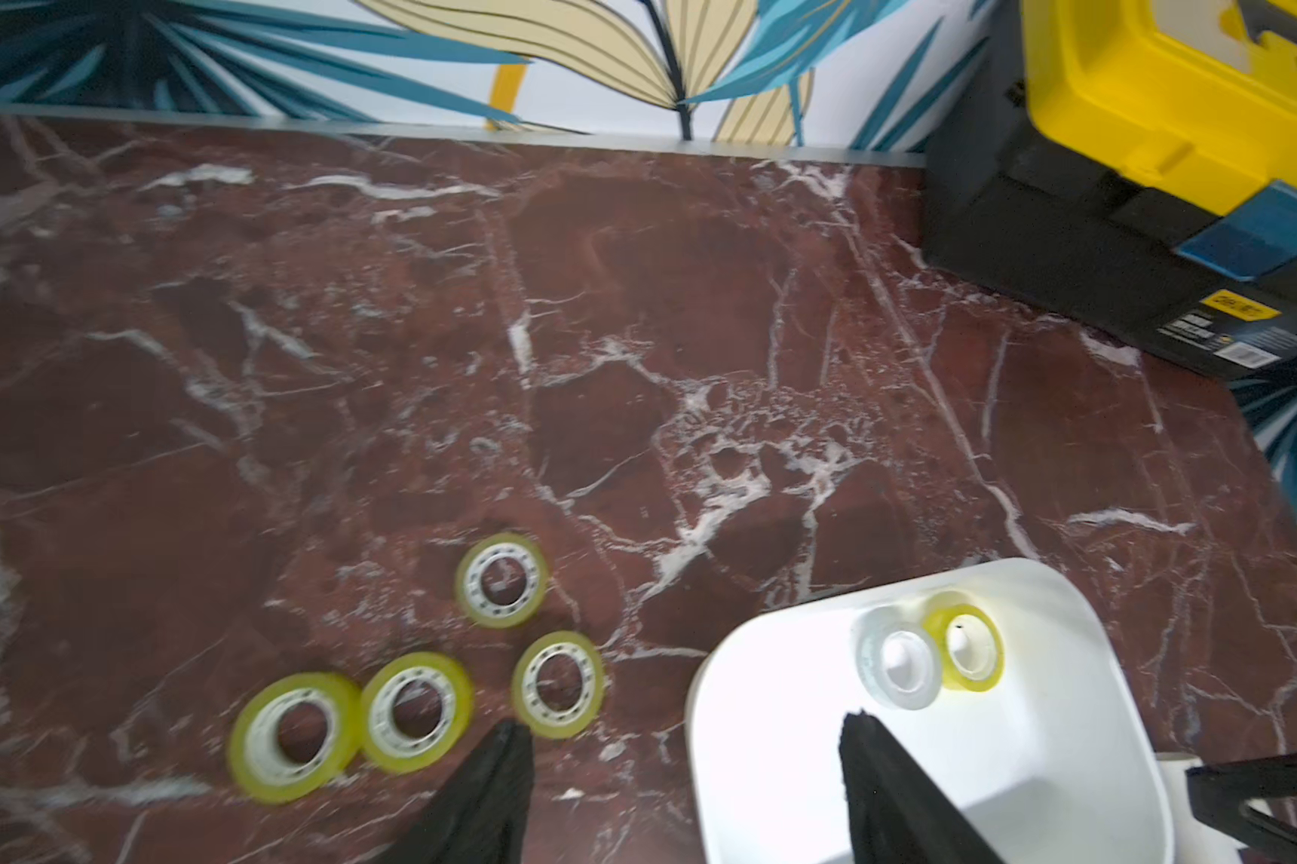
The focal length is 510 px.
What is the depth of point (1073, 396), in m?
0.433
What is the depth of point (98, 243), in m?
0.291
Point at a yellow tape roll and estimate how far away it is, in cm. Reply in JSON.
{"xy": [553, 724], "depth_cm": 25.3}
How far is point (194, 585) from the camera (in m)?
0.251
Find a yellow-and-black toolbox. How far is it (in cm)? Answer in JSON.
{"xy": [1171, 148], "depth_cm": 30.5}
